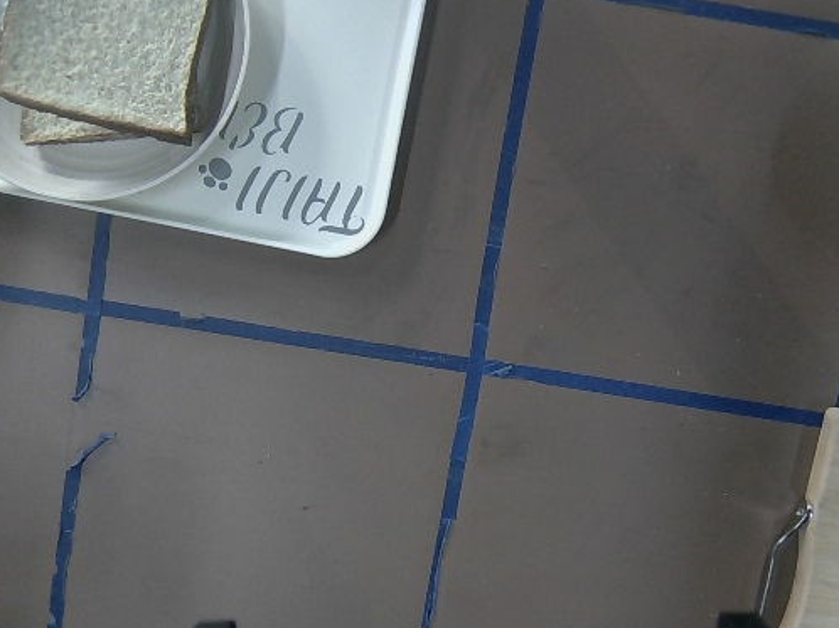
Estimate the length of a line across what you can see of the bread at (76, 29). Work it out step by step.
Real span ≈ 10.4 cm
Endpoints: (3, 20), (197, 45)
Span in the image = √((197 - 3)² + (45 - 20)²) = 196 px
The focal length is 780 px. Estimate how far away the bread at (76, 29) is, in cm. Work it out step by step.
Distance from the camera = focal length × real span / span in the image = 780 × 10.4 / 196 = 41.4 cm
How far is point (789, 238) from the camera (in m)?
0.489
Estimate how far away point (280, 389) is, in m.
0.498
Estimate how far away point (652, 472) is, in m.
0.504
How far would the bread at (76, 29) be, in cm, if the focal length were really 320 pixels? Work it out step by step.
Distance from the camera = focal length × real span / span in the image = 320 × 10.4 / 196 = 17.0 cm
